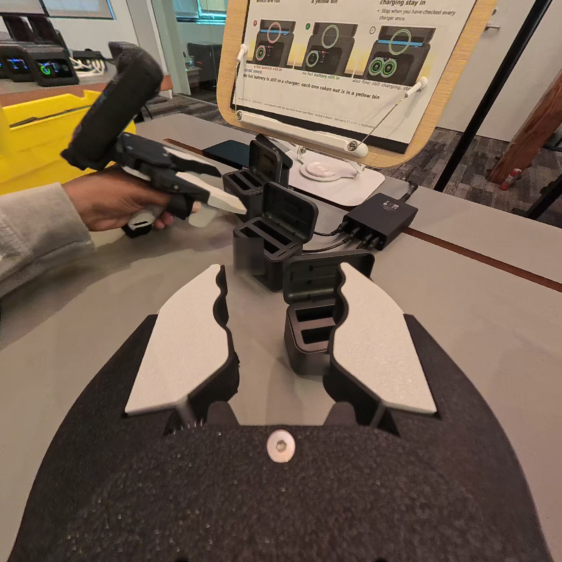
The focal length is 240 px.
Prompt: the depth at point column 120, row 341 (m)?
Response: 0.226

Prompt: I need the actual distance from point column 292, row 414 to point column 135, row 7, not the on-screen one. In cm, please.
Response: 480.3

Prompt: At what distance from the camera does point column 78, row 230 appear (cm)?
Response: 24.7

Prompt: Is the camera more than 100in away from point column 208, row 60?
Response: Yep.

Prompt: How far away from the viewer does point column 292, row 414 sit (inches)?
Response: 7.4

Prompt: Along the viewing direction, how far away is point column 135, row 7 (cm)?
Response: 293.0

